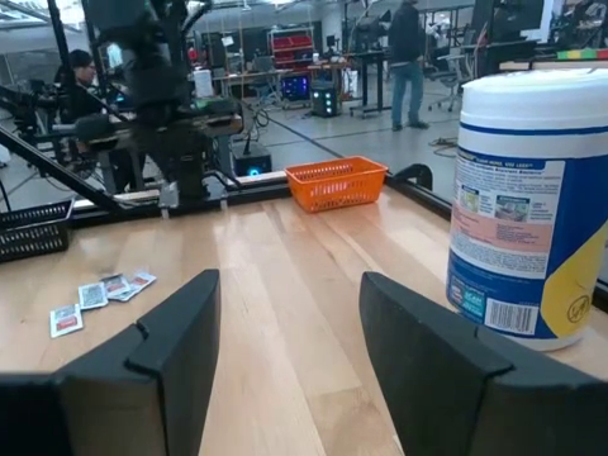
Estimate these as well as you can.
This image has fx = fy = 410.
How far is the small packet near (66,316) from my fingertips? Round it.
Close to 42 cm.
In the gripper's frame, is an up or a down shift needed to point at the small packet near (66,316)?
You'd move down.
